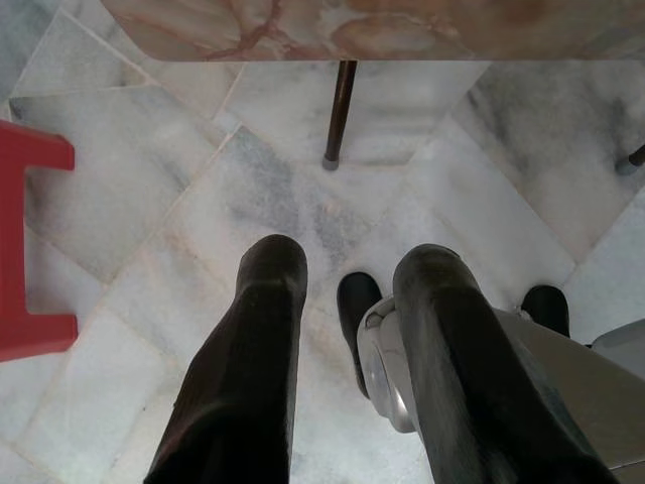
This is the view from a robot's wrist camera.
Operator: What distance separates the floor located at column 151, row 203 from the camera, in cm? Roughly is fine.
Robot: Estimated at 65cm.
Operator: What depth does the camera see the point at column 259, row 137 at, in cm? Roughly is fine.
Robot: That's 65cm.
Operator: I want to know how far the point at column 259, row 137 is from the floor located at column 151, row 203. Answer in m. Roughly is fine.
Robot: roughly 0.20m
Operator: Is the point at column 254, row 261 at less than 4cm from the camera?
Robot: No
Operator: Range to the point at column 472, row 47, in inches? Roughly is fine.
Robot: That's 14in.
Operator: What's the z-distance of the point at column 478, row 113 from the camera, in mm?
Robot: 648mm or so.
